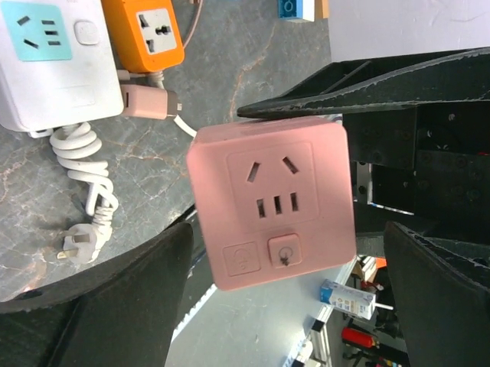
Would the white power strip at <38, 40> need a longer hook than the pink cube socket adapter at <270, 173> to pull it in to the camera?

Yes.

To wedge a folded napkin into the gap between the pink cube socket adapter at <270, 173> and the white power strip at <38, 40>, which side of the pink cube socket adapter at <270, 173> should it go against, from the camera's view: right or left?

Left.

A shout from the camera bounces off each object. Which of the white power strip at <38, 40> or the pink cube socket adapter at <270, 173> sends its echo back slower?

The white power strip.

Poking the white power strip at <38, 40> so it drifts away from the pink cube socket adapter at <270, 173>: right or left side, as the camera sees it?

Right.

